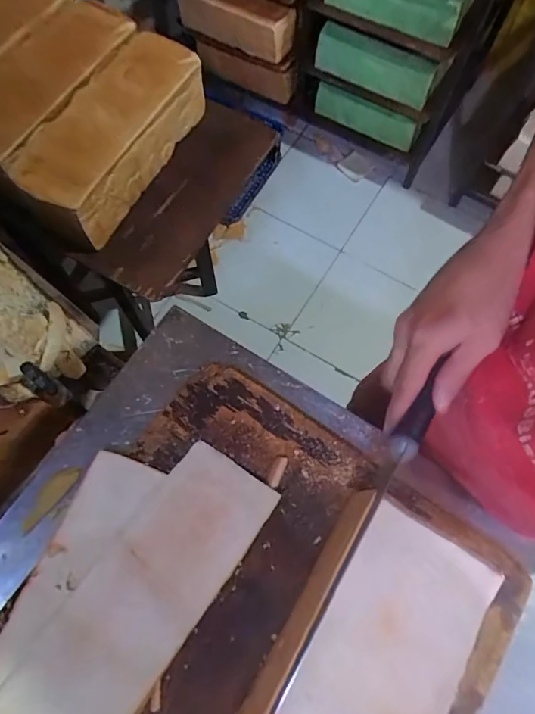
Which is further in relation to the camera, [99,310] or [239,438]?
[99,310]

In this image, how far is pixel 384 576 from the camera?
375mm

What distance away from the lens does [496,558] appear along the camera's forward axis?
47.2 cm

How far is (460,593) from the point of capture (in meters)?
0.360

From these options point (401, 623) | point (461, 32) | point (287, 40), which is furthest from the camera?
point (287, 40)

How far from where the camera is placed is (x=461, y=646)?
0.347 m

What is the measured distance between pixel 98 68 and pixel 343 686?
95.9 cm

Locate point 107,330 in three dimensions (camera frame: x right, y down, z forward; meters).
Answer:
(-0.507, -0.084, 1.427)

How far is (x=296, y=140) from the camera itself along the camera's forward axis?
183.1cm

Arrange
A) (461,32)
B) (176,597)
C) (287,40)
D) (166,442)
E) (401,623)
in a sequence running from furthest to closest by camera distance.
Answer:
(287,40)
(461,32)
(166,442)
(176,597)
(401,623)

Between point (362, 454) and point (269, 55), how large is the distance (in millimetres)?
1515

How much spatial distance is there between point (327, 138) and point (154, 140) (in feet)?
3.880

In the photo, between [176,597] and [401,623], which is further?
[176,597]

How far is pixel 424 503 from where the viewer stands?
505 millimetres

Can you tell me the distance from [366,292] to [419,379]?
1253 millimetres

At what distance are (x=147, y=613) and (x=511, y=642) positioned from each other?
1.227 feet

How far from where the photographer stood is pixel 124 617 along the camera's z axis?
1.506ft

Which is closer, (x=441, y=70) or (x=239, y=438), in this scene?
(x=239, y=438)

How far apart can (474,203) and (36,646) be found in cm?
177.1

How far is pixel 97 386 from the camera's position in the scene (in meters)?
0.689

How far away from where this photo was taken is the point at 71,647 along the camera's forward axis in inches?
17.71

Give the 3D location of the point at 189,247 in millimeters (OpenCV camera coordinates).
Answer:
(-167, -233, 963)

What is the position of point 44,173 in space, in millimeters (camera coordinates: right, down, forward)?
(-344, -282, 697)
